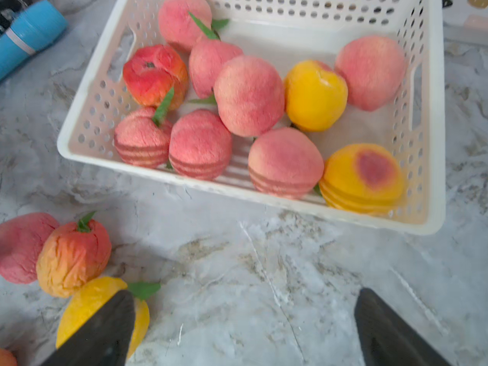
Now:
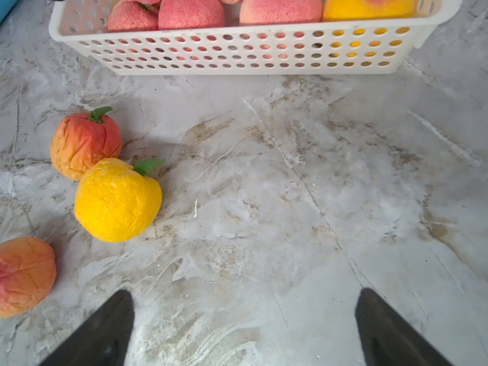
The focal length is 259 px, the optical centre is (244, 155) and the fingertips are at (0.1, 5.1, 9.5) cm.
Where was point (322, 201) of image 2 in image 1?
[306, 348]
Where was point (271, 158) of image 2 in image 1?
[261, 292]
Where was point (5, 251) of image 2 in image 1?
out of view
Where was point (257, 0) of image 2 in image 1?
[267, 157]
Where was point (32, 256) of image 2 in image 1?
out of view
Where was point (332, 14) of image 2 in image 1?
[332, 181]
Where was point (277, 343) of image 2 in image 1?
out of view
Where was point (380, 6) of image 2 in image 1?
[375, 191]
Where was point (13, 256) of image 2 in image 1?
out of view
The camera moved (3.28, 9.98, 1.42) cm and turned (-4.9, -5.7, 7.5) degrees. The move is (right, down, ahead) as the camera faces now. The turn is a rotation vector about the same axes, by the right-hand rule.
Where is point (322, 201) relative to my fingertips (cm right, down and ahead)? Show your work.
Match in image 1: (306, 348)
Lens distortion: small, but non-square pixels can throw off triangulation
Depth ~ 23.9 cm
Right of the camera ~ 7.2 cm
Down from the camera ~ 4.0 cm
Offset = (right, down, depth) - fingertips = (7.2, 4.0, 23.9) - (0.1, 5.1, 9.5) = (7.1, -1.1, 14.4) cm
Would closing now pinch that exact spot? no
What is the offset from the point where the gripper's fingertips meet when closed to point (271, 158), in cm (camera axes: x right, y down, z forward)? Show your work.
Match in image 1: (261, 292)
Lens distortion: small, but non-square pixels can throw off triangulation
Depth ~ 25.8 cm
Right of the camera = (x - centre x) * depth / focal length = (271 - 244) * 25.8 / 259 = 2.7 cm
Down from the camera = (y - centre y) * depth / focal length = (158 - 155) * 25.8 / 259 = 0.3 cm
Offset = (right, down, depth) - fingertips = (2.7, 0.3, 25.8) - (0.1, 5.1, 9.5) = (2.6, -4.8, 16.3) cm
Would closing now pinch that exact spot? no
